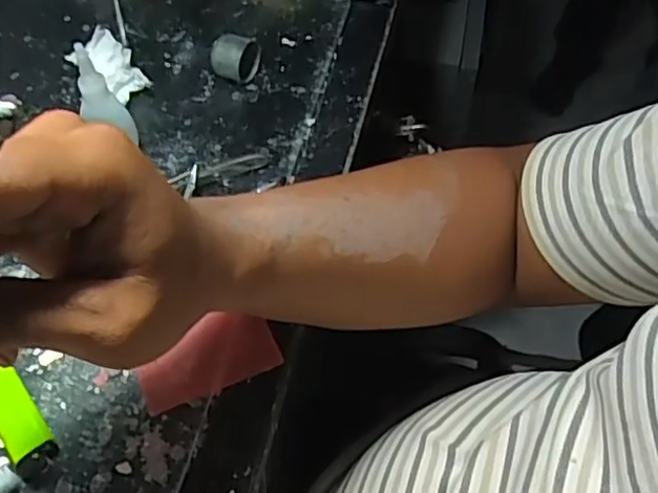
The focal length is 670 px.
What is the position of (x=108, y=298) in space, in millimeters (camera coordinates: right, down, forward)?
(-70, 16, 204)

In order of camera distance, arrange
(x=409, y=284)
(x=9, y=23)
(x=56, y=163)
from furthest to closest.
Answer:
(x=9, y=23)
(x=409, y=284)
(x=56, y=163)

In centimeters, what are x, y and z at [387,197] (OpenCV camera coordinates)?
(2.9, -2.6, 34.9)

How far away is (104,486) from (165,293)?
0.15 metres

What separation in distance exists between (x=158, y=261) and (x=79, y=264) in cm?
2.5

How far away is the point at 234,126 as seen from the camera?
1.498 ft

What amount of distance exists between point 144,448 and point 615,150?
0.28m

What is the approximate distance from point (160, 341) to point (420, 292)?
18.2cm

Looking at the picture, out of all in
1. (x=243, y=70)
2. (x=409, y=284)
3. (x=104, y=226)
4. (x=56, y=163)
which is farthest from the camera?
(x=243, y=70)

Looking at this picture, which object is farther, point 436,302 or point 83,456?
point 436,302

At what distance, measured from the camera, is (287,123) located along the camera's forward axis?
0.46 m

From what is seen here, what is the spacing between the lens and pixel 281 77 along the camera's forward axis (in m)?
0.49

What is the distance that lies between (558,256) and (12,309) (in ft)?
0.96

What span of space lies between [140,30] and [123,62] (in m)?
0.07

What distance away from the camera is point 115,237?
0.666 feet

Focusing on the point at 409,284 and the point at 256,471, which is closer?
the point at 256,471

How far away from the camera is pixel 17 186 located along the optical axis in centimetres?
17.1

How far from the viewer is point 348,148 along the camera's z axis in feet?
1.47

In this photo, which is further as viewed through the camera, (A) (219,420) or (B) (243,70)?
(B) (243,70)

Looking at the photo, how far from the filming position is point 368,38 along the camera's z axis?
0.51m

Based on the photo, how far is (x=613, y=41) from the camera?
1.39 metres

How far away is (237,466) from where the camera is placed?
329 mm

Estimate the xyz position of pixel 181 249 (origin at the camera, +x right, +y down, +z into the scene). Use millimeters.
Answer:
(-51, 1, 224)
